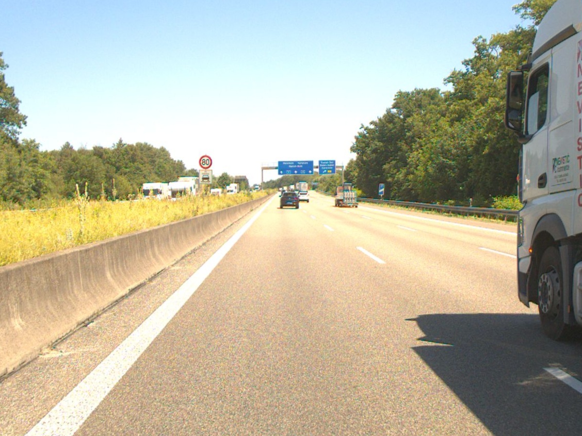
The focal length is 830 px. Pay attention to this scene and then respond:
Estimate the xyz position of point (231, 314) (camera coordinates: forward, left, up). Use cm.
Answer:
(1108, 78, -122)

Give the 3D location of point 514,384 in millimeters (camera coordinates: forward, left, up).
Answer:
(7023, -1870, -1330)

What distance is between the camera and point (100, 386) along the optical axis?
685 centimetres

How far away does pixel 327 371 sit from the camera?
7.46 metres

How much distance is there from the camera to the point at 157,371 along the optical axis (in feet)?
24.4

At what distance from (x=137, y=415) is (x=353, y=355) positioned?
2.94 metres

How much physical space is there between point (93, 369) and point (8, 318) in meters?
0.92

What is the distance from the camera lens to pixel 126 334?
370 inches

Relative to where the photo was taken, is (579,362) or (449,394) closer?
(449,394)

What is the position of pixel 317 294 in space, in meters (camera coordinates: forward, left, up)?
(13.41, -0.42, -1.17)

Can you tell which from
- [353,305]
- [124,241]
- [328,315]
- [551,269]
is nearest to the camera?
[551,269]

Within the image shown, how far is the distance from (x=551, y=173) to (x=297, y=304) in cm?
444

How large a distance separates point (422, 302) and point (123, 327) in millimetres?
4665

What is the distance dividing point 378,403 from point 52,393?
254 cm

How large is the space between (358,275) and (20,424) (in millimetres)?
11758

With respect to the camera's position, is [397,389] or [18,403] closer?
[18,403]

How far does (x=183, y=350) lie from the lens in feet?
27.5

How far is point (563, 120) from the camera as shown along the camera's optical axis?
29.5ft

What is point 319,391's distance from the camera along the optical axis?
664 cm

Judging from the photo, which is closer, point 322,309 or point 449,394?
point 449,394

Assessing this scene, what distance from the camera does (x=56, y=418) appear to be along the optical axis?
5777 millimetres

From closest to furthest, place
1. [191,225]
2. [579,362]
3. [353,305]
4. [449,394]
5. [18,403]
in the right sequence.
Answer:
1. [18,403]
2. [449,394]
3. [579,362]
4. [353,305]
5. [191,225]

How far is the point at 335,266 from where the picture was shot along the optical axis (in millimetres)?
19210
